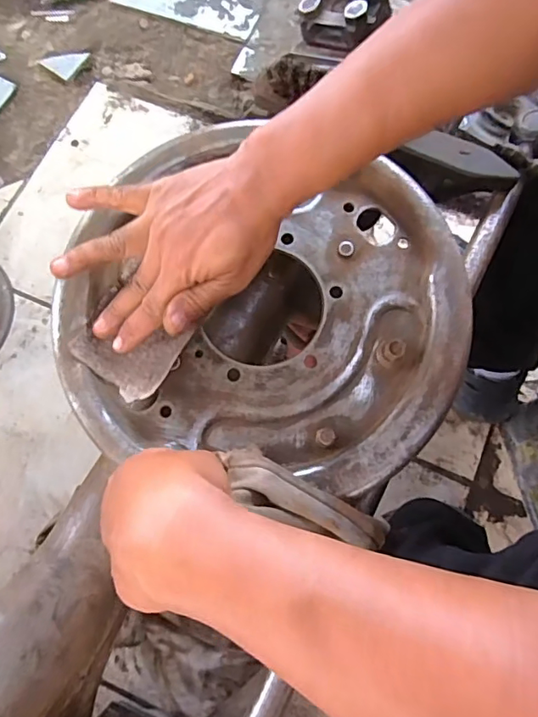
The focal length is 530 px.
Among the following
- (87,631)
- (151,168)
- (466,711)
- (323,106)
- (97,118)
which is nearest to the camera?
(466,711)

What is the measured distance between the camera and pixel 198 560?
8.70 inches

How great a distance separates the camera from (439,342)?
0.38 m

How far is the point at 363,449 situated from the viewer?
1.189 ft

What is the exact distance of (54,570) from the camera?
360 millimetres

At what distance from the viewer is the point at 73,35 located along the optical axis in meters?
0.95

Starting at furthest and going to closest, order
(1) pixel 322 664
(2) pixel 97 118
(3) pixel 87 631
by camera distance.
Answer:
(2) pixel 97 118, (3) pixel 87 631, (1) pixel 322 664

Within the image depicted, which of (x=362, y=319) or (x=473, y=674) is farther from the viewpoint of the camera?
(x=362, y=319)

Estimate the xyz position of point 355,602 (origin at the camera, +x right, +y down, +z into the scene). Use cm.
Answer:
(3.4, 9.6, 20.9)

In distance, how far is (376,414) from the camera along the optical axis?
1.245 ft

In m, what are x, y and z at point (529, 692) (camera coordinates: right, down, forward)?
(0.091, 0.117, 0.184)

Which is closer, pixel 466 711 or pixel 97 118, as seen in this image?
pixel 466 711

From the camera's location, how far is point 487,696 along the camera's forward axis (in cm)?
18.6

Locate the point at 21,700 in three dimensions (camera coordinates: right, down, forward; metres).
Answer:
(-0.152, 0.210, 0.325)

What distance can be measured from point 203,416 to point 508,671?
244 millimetres

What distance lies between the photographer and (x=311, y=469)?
36.3 centimetres

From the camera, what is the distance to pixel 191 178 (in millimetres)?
368

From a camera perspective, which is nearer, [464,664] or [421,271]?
[464,664]

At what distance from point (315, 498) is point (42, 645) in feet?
0.64

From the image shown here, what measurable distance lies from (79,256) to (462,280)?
0.28m

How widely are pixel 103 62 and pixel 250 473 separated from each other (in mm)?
890

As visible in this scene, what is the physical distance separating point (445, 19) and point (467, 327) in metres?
0.19

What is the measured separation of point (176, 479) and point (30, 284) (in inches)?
25.92
